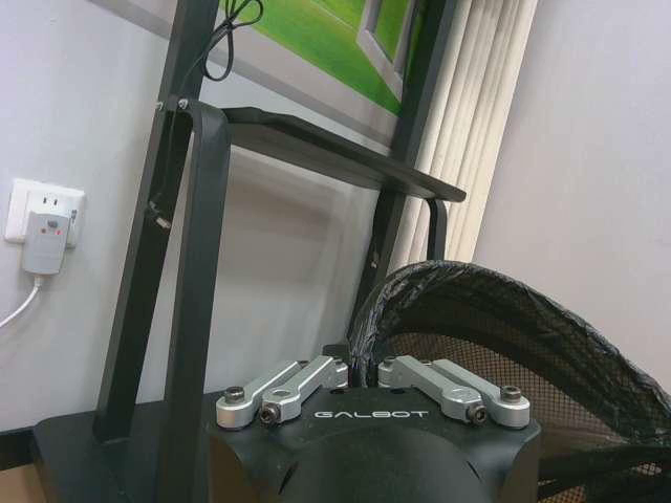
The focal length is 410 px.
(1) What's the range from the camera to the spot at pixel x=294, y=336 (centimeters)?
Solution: 100.9 cm.
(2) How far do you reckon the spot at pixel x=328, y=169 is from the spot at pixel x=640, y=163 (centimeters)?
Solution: 83.0 cm.
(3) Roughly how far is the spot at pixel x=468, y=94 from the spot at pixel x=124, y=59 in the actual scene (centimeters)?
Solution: 78.2 cm.
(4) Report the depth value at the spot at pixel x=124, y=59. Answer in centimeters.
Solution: 60.3 cm.
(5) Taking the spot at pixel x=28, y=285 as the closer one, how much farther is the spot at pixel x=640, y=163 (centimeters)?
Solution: 44.4 cm.
